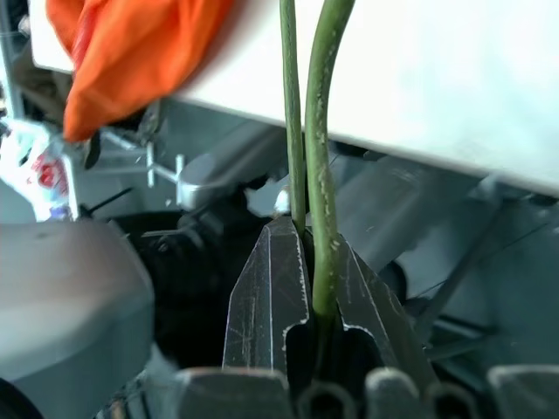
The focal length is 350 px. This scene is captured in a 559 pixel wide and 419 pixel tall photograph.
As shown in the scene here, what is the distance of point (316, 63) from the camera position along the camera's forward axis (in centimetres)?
6.2

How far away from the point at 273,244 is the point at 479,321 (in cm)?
93.4

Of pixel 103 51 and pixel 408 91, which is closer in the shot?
pixel 408 91

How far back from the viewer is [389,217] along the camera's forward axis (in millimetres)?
344

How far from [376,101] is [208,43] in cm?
12.2

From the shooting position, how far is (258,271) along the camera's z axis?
6.8cm

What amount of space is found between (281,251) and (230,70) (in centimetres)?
18.2

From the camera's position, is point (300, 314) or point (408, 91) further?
point (408, 91)

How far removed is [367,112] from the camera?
16.6cm

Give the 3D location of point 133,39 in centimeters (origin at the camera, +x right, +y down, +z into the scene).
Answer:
(-9.2, -10.9, 22.2)

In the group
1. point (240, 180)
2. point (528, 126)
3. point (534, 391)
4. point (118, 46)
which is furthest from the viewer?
point (240, 180)

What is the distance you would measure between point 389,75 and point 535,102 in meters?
0.056

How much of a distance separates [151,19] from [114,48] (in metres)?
0.036

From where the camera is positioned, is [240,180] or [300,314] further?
[240,180]

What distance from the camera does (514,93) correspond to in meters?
0.127

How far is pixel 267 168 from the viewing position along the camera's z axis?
530 mm

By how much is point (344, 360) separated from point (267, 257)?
2.4 centimetres

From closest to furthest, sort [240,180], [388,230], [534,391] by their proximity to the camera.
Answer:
[534,391], [388,230], [240,180]

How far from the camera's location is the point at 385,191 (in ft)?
1.141

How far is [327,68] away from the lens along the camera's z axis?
6.2 cm

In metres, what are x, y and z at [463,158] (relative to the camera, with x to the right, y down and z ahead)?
(0.080, -0.021, 0.147)

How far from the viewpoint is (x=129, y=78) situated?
0.249m

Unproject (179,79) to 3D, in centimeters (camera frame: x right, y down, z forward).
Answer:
(-6.6, -8.9, 23.9)
